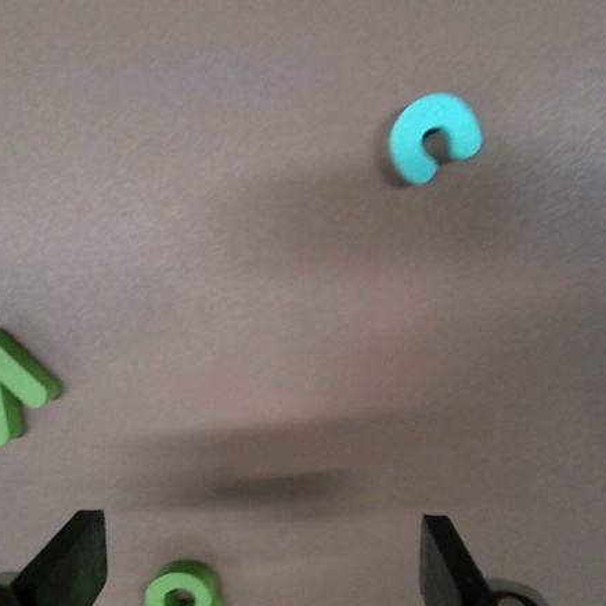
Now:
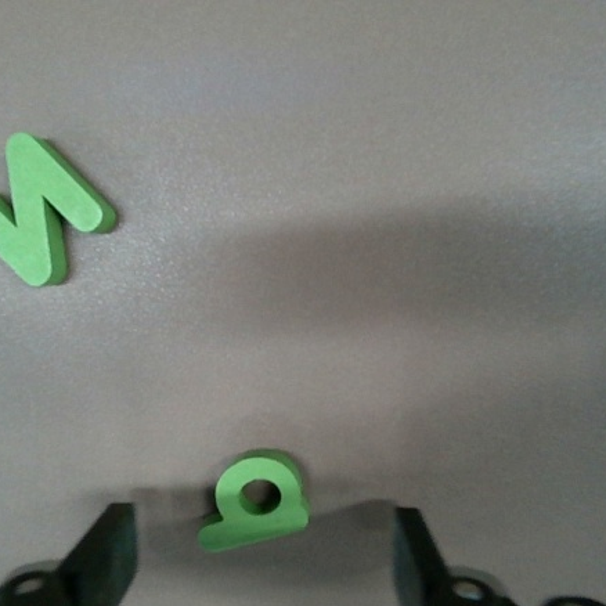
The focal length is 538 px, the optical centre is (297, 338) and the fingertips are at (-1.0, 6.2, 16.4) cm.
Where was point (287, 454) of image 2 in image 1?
[202, 565]
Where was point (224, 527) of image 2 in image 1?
out of view
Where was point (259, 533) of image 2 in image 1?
out of view
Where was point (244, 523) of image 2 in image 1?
out of view
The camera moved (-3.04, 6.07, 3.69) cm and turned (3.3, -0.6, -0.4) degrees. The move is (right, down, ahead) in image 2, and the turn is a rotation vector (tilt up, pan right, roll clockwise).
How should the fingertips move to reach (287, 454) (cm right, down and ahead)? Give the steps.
Same point in image 1: (202, 565)
Lens distortion: small
Without the rotation = (202, 565) rotated by (-3.3, 0.6, 0.4) degrees = (204, 601)
Shift in y = 601 − 454 = 147 px
Pixels from centre = 601 − 338 = 263 px
Depth = (focal length × move down − pixels from centre × move ahead) ÷ shift = (538 × 6.07 − 263 × 3.69) ÷ 147 = (3265.66 − 970.47) ÷ 147 = 2295.19 ÷ 147 = 15.6 cm
Right of the camera = (x − centre x) × depth ÷ focal length = (287 − 297) × 15.6 ÷ 538 = -0.3 cm
Down from the camera = (y − centre y) × depth ÷ focal length = (454 − 338) × 15.6 ÷ 538 = 3.4 cm
Offset = (right, down, depth) − fingertips = (-0.3, 3.4, 15.6) − (-1.0, 6.2, 16.4) = (0.7, -2.8, -0.8) cm
Between the fingers? no
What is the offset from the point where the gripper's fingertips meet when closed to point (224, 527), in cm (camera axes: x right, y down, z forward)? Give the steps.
Same point in image 1: out of view, so can't triangulate
Depth by eye ≈ 15.0 cm
Right of the camera = (x − centre x) × depth ÷ focal length = (224 − 297) × 15.0 ÷ 538 = -2.0 cm
Down from the camera = (y − centre y) × depth ÷ focal length = (527 − 338) × 15.0 ÷ 538 = 5.3 cm
Offset = (right, down, depth) − fingertips = (-2.0, 5.3, 15.0) − (-1.0, 6.2, 16.4) = (-1.0, -0.9, -1.4) cm
Between the fingers? maybe
